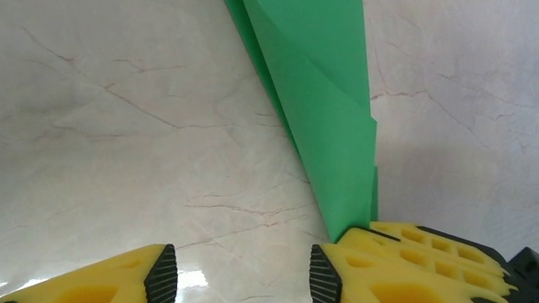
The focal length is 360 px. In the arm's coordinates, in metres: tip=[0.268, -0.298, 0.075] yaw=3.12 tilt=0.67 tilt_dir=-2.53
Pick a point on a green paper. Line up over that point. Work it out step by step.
Green paper: at (295, 5)
Going straight down, the gripper lands at: (163, 207)
Offset right in the image ≈ 0.062 m
Offset up in the image ≈ 0.083 m
Image right, in the arm's axes = (cos(yaw), sin(yaw)) = (cos(3.12), sin(3.12)) = (-1.000, 0.022)
Image up, in the arm's axes = (-sin(yaw), cos(yaw)) = (-0.022, -1.000)
Move = offset right × image right + offset up × image up = 0.062 × (-1.000, 0.022) + 0.083 × (-0.022, -1.000) = (-0.064, -0.082) m
Goal = tip + move = (0.268, -0.298) + (-0.064, -0.082) = (0.204, -0.380) m
Distance to move = √((-0.064)² + (-0.082)²) = 0.104 m
Lined up already (within 0.02 m)? 0.104 ≥ 0.02, so no
